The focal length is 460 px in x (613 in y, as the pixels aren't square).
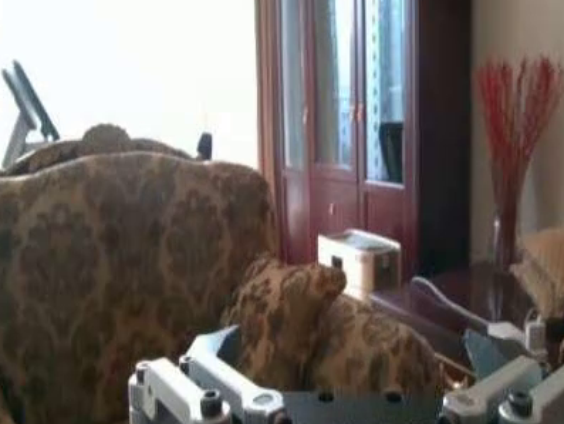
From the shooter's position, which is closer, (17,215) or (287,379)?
(287,379)

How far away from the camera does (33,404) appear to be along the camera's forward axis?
4.059ft

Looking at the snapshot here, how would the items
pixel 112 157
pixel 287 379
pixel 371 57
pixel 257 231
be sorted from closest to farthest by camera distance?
pixel 287 379, pixel 112 157, pixel 257 231, pixel 371 57

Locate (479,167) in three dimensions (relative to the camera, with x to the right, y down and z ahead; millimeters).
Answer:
(1055, -180, 2355)

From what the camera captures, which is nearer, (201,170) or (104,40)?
(201,170)

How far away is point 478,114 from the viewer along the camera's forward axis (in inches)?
91.84

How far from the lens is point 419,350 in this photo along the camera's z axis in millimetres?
1119

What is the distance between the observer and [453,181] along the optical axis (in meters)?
2.345

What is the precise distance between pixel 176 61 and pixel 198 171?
212.7 cm

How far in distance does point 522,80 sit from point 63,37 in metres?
2.813

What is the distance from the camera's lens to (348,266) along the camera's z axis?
7.060 feet

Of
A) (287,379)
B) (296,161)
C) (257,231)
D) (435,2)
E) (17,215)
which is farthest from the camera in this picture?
(296,161)

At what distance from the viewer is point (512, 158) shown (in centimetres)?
196.8

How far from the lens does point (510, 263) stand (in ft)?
6.596

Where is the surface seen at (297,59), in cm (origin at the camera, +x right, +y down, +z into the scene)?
(12.1, -78.9, 314.7)

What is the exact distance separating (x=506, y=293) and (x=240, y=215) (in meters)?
1.084

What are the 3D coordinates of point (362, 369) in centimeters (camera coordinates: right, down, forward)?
(19.1, 26.9, 105.9)

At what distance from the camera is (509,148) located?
1.967 m

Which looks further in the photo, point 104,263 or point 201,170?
point 201,170

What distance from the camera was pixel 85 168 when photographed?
135.4cm

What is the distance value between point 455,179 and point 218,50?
1.890m

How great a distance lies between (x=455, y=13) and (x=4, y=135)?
277.9 centimetres

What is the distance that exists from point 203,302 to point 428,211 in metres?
1.304
